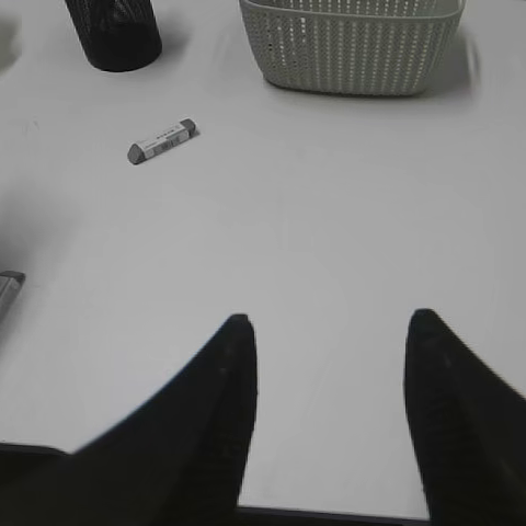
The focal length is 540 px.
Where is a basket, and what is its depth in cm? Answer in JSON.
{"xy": [331, 46], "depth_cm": 49.2}
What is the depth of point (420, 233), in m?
0.43
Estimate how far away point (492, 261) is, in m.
0.41
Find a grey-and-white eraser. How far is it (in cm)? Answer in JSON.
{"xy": [144, 150], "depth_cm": 46.3}
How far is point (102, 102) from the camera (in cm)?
51.9
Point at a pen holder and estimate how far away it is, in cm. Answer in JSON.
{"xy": [116, 30], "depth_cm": 52.7}
